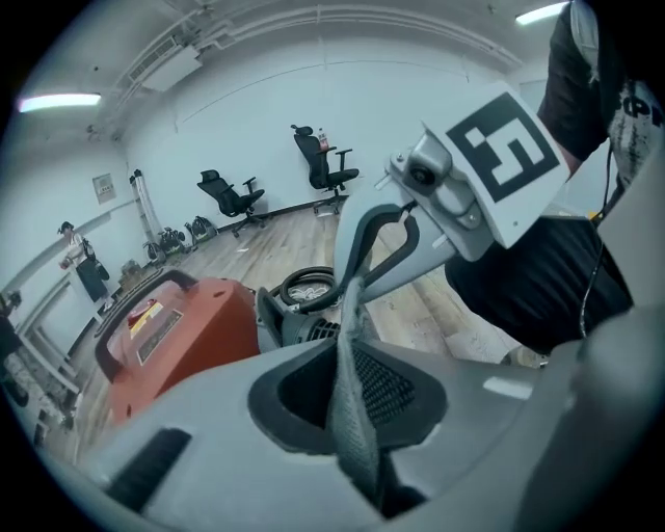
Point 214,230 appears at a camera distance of 2.53m.
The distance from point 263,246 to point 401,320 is 1.39m.
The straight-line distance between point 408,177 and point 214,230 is 3.46m.
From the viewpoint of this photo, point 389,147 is 2.08m away.
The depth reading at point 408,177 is 0.10m.
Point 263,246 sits 1.47m from the camera.
